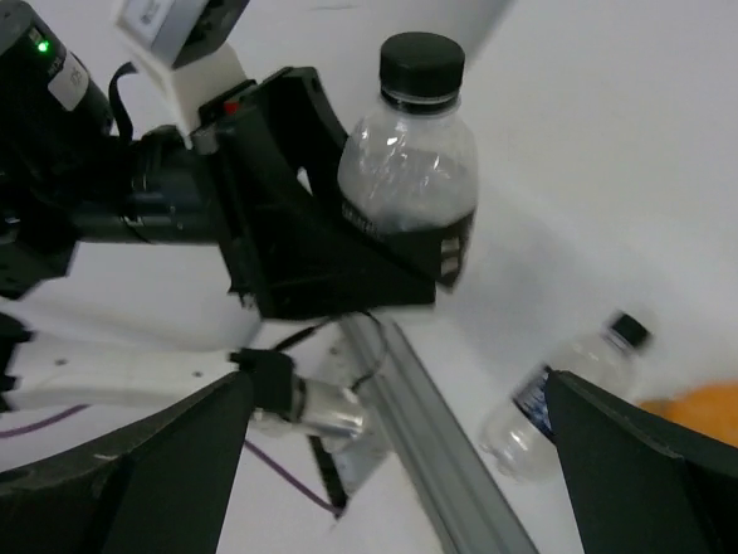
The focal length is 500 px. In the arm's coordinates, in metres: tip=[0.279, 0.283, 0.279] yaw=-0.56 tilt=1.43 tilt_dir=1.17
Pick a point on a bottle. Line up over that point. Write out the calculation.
Bottle: at (410, 163)
Spot straight below the gripper: (715, 489)
Offset right in the image: about -0.005 m
Offset up in the image: about 0.103 m
Image right, in the arm's axes = (cos(yaw), sin(yaw)) = (cos(-0.56), sin(-0.56)) = (0.847, -0.531)
Image up, in the arm's axes = (-sin(yaw), cos(yaw)) = (0.531, 0.847)
Move = offset right * image right + offset up * image up = -0.005 * (0.847, -0.531) + 0.103 * (0.531, 0.847) = (0.050, 0.090) m
New position = tip + move = (0.279, 0.283) + (0.050, 0.090) = (0.329, 0.373) m
Length of the move = sqrt(0.050^2 + 0.090^2) = 0.103 m
Lined up to begin with (within 0.02 m)? 0.103 >= 0.02, so no
